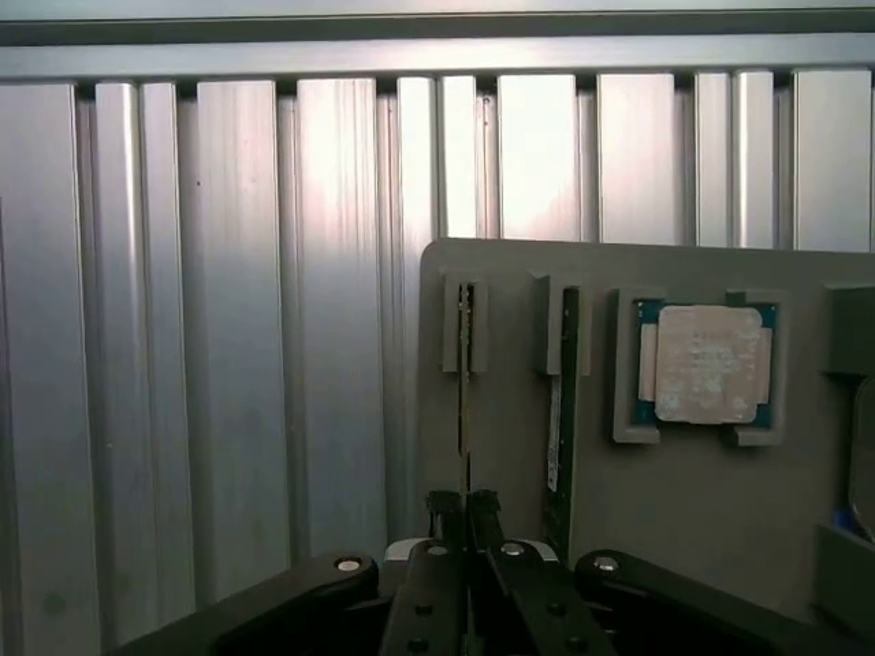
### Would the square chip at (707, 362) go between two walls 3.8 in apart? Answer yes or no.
yes

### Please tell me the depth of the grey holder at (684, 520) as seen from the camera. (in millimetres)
The depth is 210 mm.

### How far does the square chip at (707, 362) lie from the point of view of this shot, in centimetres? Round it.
That's 19 cm.

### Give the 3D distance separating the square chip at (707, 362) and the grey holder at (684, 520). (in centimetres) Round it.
6 cm or so.

